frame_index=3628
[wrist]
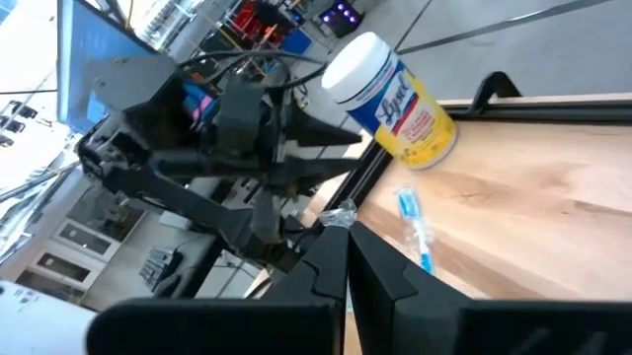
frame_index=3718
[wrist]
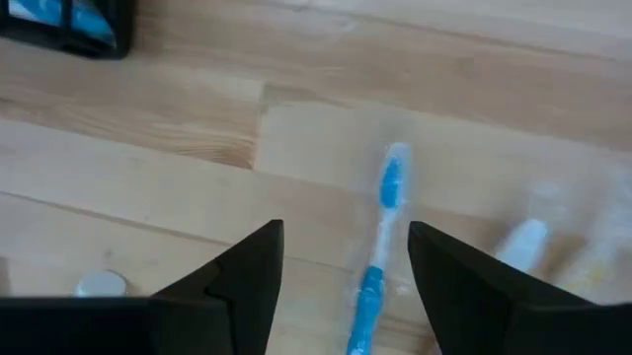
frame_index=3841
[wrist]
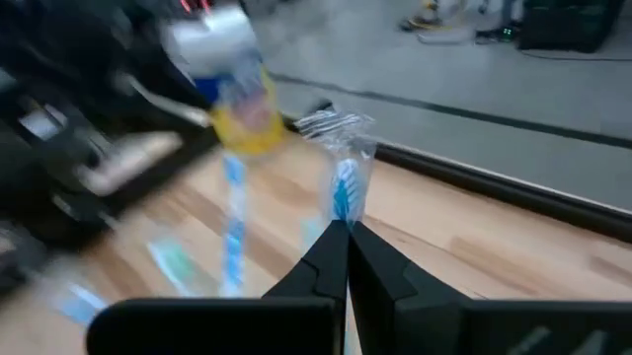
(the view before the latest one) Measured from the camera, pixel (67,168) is 0.2 m away.
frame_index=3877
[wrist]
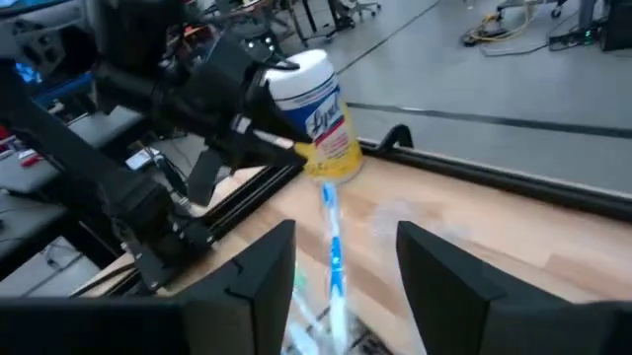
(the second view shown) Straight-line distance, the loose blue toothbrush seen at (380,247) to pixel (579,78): 0.1 m.
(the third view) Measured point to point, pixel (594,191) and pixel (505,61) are 1.4 m apart.
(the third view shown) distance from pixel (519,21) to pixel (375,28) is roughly 1.4 m
